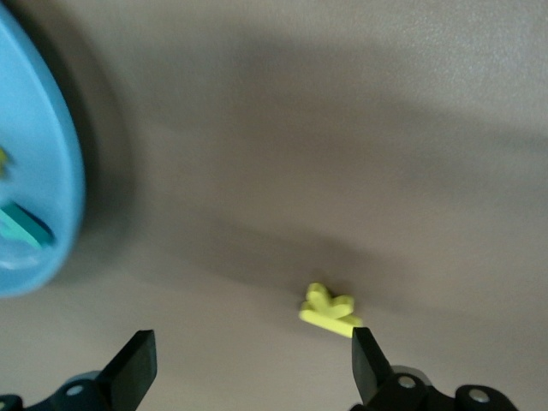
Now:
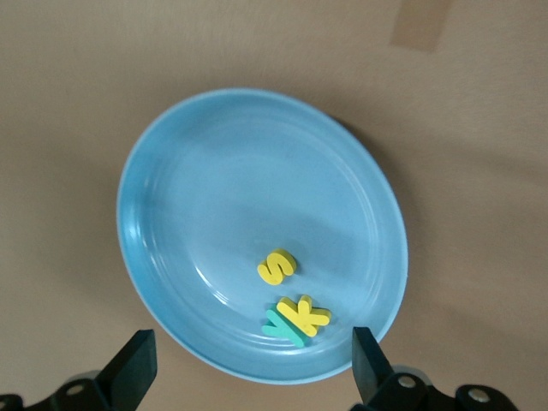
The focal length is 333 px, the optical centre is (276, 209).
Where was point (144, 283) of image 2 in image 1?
out of view
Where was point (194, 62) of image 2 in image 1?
out of view
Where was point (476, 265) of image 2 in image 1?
[165, 112]
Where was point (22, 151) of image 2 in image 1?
out of view
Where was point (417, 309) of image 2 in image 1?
[137, 183]
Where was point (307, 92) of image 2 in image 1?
out of view
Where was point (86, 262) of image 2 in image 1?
out of view
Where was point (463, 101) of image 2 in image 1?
out of view
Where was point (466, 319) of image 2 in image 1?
[183, 183]
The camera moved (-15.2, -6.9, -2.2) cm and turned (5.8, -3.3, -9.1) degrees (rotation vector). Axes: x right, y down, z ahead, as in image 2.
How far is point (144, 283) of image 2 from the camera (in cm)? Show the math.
In image 1: out of view, so can't triangulate
Depth ≈ 25.0 cm
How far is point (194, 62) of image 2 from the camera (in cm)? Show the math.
In image 1: out of view, so can't triangulate
Depth ≈ 21.2 cm
